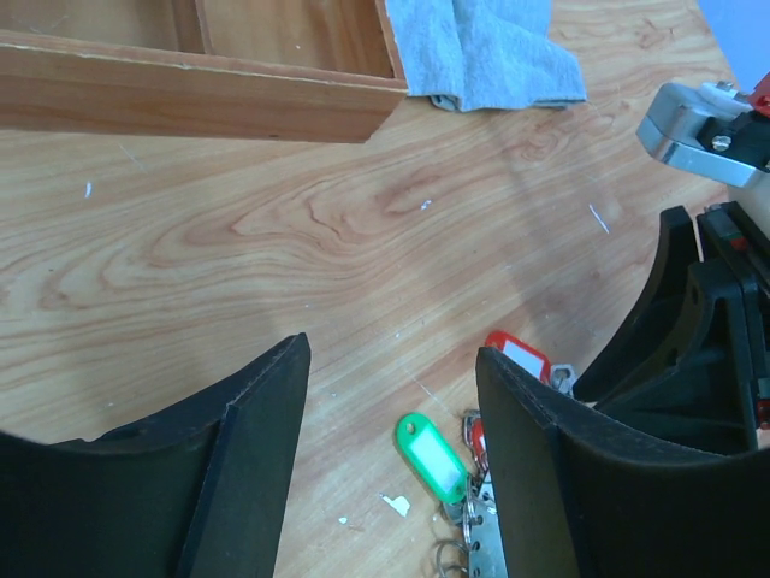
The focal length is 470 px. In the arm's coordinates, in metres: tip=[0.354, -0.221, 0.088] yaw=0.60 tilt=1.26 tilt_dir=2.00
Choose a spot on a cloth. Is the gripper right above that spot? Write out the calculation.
Cloth: at (474, 54)
Where the gripper would land: (313, 383)
Offset right in the picture ~ 0.080 m
Offset up in the picture ~ 0.211 m
Picture right, in the arm's axes = (cos(yaw), sin(yaw)) = (cos(0.60), sin(0.60)) = (0.825, 0.565)
Picture up, in the arm's axes = (-sin(yaw), cos(yaw)) = (-0.565, 0.825)
Move = offset right * picture right + offset up * picture up = 0.080 * (0.825, 0.565) + 0.211 * (-0.565, 0.825) = (-0.053, 0.219) m
New position = tip + move = (0.354, -0.221) + (-0.053, 0.219) = (0.301, -0.002) m
Distance to move = sqrt((-0.053)**2 + 0.219**2) = 0.225 m
Lined up (within 0.02 m)? 0.225 >= 0.02, so no
